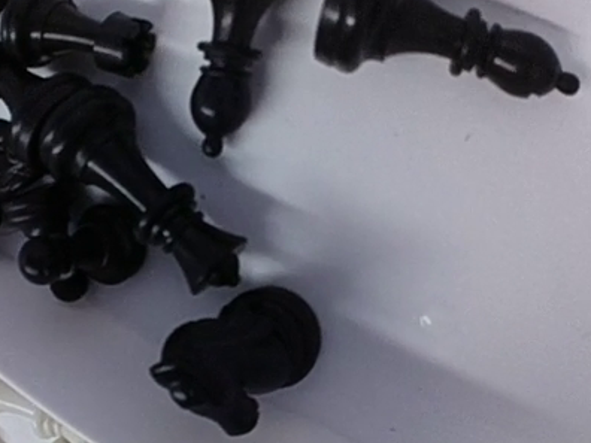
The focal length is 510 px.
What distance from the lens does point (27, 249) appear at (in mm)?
77

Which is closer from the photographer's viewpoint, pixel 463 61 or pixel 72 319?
pixel 463 61

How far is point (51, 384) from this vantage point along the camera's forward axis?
7.2cm

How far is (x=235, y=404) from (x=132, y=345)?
3.6cm

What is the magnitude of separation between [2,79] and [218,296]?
6.0 centimetres

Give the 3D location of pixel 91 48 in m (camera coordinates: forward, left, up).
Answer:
(0.082, 0.036, 0.031)

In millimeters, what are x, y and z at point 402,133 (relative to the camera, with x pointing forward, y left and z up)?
(76, -16, 13)

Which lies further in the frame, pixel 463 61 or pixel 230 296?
pixel 230 296

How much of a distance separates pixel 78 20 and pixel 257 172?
44mm

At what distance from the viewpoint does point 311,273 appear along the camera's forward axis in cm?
8.3

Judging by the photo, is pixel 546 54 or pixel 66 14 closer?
pixel 546 54

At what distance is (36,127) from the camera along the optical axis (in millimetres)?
79

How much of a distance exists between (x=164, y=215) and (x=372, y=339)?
0.039m

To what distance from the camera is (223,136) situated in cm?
8.1

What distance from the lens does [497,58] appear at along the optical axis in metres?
0.063

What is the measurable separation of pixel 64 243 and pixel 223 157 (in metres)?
0.032

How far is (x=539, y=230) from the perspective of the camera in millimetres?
71

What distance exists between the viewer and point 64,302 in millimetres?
96

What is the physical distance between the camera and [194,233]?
0.263 ft

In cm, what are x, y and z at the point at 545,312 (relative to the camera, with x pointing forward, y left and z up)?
(7.1, -3.9, -1.3)
